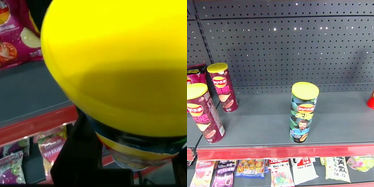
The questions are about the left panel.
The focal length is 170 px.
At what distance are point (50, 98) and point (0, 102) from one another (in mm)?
110

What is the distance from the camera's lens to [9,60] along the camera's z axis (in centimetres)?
44.3

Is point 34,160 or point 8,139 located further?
point 34,160

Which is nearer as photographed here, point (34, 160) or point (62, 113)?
point (62, 113)

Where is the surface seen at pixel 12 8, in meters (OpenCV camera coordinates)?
(-0.183, -0.196, 0.425)

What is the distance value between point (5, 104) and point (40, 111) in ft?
0.281

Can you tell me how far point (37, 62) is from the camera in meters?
0.471

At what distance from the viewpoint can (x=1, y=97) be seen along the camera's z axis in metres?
0.405

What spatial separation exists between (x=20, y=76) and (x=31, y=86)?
53 mm

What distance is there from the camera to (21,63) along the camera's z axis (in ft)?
1.538

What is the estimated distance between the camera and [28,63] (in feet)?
1.552

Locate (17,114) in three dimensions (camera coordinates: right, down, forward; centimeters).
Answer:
(-15.0, 4.2, 36.5)

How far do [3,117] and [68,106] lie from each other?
0.129m

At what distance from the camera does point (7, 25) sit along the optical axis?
41.4 centimetres

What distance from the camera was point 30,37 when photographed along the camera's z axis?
435 millimetres

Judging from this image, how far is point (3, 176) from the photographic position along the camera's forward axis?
0.687 meters

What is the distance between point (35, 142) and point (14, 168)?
120 mm

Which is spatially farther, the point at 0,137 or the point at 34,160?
the point at 34,160

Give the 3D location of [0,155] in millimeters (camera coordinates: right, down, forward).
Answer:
(-376, 253, 755)

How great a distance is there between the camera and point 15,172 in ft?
2.265

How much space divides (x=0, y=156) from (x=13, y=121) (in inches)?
19.30
